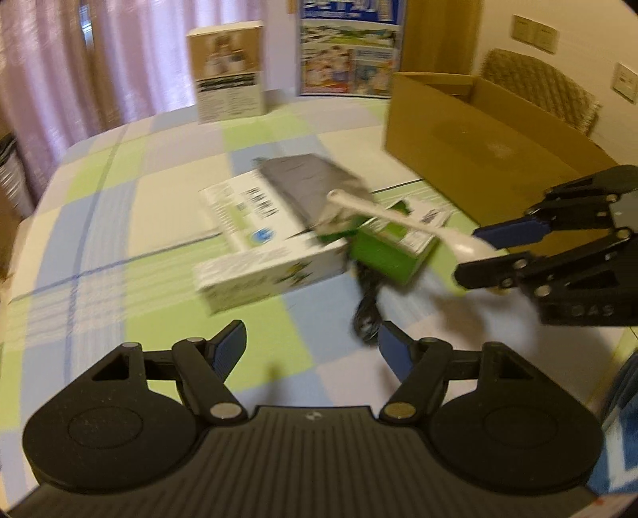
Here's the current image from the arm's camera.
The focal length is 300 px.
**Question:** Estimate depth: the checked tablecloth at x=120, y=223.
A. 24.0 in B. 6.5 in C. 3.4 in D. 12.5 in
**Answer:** D. 12.5 in

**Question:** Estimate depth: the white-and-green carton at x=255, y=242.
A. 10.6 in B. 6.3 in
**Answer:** A. 10.6 in

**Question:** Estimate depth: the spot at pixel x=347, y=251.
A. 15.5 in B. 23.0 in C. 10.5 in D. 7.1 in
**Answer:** C. 10.5 in

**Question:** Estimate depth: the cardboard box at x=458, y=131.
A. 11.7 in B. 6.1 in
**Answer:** A. 11.7 in

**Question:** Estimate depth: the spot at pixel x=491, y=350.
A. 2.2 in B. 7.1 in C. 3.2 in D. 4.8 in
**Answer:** C. 3.2 in

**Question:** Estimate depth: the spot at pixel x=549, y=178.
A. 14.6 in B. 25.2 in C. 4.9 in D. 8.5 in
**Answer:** D. 8.5 in

